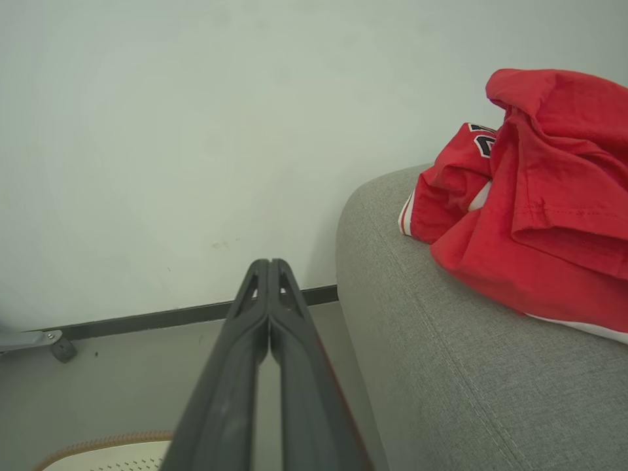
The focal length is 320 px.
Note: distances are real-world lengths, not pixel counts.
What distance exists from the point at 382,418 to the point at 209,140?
1.587ft

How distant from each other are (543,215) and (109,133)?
1.951ft

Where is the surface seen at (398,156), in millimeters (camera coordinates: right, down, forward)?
(144, -136, 587)

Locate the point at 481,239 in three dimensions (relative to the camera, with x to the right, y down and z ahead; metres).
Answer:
(0.122, 0.004, 0.247)

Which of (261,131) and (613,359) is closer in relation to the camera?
(613,359)

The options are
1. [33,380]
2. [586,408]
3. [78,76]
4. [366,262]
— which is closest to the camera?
[586,408]

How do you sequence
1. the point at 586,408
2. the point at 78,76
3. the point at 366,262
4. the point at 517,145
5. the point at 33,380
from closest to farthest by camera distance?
1. the point at 586,408
2. the point at 517,145
3. the point at 366,262
4. the point at 78,76
5. the point at 33,380

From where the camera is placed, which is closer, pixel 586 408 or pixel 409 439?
pixel 586 408

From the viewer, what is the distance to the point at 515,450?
191mm

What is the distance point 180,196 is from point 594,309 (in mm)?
578

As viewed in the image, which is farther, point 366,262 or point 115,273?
point 115,273

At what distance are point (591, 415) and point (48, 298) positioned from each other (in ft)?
2.985

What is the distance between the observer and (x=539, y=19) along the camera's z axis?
0.497 metres

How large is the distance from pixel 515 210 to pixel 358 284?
21.9 cm

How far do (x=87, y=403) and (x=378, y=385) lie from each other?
60.4cm

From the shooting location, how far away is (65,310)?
2.258 ft

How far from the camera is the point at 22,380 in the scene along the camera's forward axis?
63.9 cm

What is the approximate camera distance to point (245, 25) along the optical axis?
0.470 m

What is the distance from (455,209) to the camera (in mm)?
320

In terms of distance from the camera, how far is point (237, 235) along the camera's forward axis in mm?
635

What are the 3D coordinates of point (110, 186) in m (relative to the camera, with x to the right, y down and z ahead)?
(-0.374, -0.091, 0.562)

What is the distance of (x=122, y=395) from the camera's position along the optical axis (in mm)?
592

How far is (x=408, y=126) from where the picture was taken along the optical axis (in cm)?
56.2
